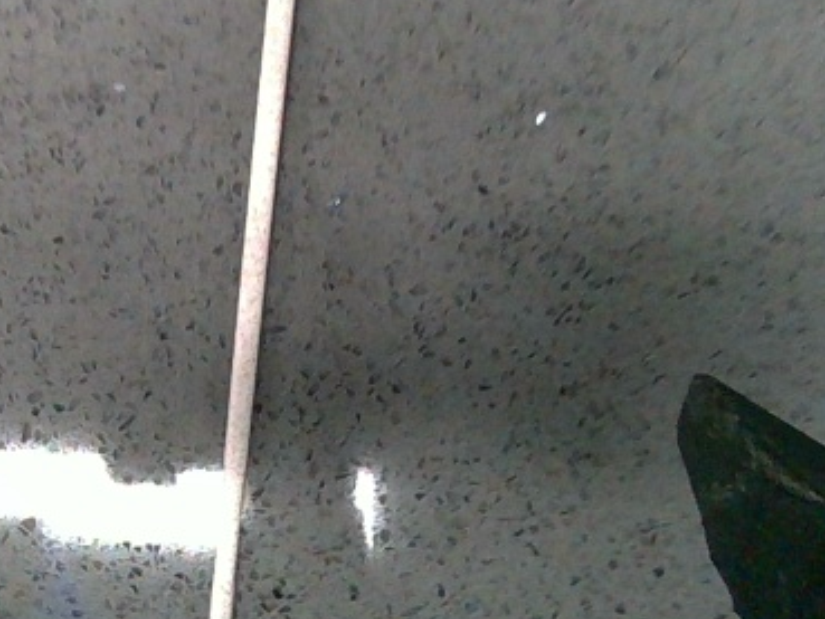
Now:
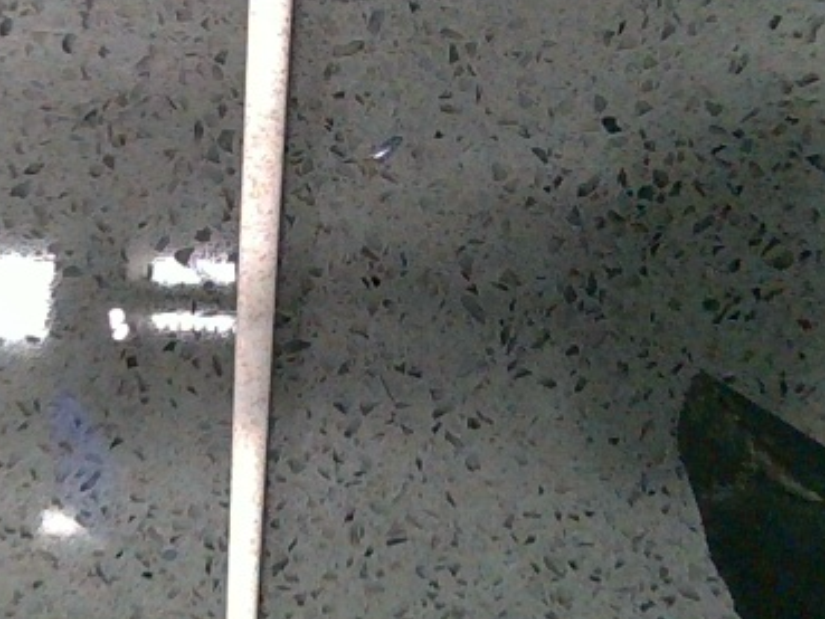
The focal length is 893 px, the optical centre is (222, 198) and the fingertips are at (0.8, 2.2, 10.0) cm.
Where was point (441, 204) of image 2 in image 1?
[375, 237]
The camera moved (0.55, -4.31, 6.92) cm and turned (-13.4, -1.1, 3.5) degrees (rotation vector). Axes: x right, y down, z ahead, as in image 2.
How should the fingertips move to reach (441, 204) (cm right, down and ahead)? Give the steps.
Same point in image 1: (375, 237)
Lens distortion: small
With the camera's turn undone = (375, 237) rotated by (13.4, 1.1, -3.5) degrees = (391, 16)
Shift in y = 16 - 204 = -188 px
Pixels from centre = 16 - 198 = -182 px
Depth = (focal length * move down - pixels from centre * move ahead) / shift = (893 * (-4.31) - (-182) * 6.92) / (-188) = (-3848.83 - (-1259.44)) / (-188) = -2589.39 / (-188) = 13.8 cm
Right of the camera = (x - centre x) * depth / focal length = (441 - 222) * 13.8 / 893 = 3.4 cm
Down from the camera = (y - centre y) * depth / focal length = (204 - 198) * 13.8 / 893 = 0.1 cm
From the fingertips = (right, down, depth) - fingertips = (3.4, 0.1, 13.8) - (0.8, 2.2, 10.0) = (2.6, -2.1, 3.8) cm
Would the fingertips close on that exact spot? no
